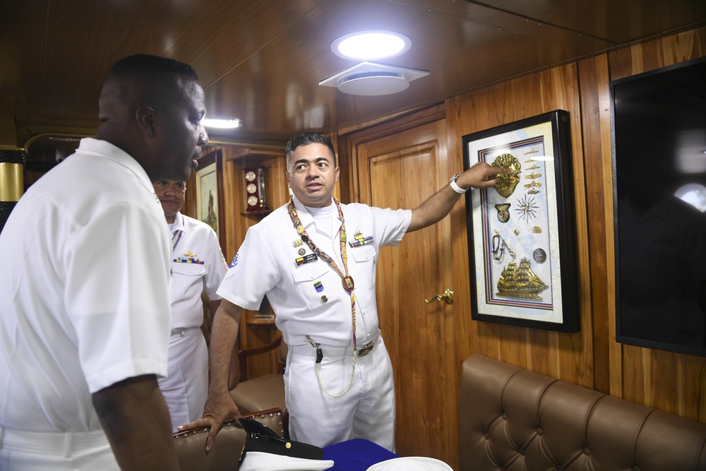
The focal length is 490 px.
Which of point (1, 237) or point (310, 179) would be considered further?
point (310, 179)

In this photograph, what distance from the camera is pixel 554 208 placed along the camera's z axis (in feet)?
6.44

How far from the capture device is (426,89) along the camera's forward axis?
2.31 m

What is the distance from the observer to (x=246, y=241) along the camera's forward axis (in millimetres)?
2266

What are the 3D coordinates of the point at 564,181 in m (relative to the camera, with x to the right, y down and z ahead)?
(0.83, -0.21, 1.92)

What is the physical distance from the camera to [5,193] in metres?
2.50

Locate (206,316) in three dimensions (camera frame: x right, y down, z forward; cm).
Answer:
(-93, 51, 311)

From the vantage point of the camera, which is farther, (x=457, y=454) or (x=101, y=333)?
(x=457, y=454)

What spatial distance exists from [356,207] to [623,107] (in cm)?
126

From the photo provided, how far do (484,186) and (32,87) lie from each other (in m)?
2.02

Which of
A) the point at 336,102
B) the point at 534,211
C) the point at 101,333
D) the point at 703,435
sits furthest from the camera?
the point at 336,102

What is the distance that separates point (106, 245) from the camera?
0.89 meters

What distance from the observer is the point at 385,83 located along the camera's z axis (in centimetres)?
204

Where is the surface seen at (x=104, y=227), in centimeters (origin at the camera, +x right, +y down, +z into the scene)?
(-45, -2, 90)

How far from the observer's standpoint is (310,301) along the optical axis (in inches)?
84.7

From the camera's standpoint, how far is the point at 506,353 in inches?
88.7

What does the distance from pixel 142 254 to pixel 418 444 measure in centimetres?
237

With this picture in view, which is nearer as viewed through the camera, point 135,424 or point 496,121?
point 135,424

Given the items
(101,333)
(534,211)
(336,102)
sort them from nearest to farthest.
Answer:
(101,333)
(534,211)
(336,102)

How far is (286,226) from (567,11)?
1413 mm

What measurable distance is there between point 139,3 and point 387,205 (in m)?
1.92

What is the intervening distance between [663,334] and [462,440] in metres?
0.99

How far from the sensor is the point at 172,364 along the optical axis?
97.3 inches
